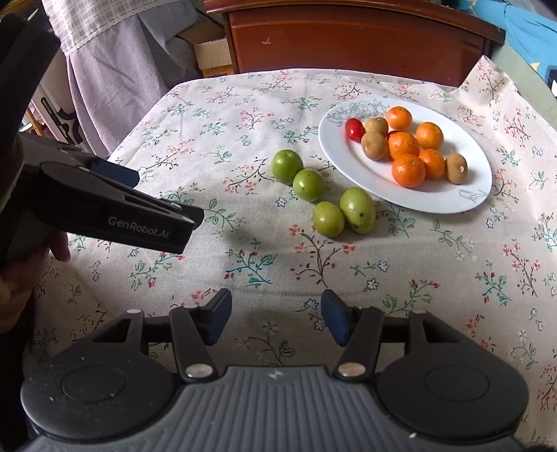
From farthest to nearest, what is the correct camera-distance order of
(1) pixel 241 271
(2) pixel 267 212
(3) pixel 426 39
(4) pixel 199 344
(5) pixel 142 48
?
(5) pixel 142 48 → (3) pixel 426 39 → (2) pixel 267 212 → (1) pixel 241 271 → (4) pixel 199 344

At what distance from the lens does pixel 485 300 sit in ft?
0.485

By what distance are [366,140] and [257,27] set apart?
0.295m

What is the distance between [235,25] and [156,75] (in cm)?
25.4

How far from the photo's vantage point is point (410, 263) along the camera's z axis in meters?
0.179

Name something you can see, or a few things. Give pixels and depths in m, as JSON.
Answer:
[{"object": "tabletop", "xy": [216, 115], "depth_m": 0.340}, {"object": "dark wooden cabinet", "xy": [348, 38], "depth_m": 0.315}, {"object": "white oval plate", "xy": [418, 198], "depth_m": 0.200}]

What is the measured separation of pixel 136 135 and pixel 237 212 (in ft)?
0.822

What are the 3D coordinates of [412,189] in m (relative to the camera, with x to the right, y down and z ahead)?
(0.126, -0.040, 0.212)

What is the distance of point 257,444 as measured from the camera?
35 mm

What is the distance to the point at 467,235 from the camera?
0.185 metres

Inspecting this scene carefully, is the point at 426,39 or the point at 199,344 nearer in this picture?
the point at 199,344

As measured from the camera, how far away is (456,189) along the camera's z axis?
0.670 ft

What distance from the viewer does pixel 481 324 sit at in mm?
138

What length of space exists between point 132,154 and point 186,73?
0.366 meters

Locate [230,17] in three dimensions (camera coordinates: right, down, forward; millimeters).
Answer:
(-75, -366, 321)

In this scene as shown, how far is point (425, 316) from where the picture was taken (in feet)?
0.254

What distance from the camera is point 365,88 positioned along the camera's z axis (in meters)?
0.329
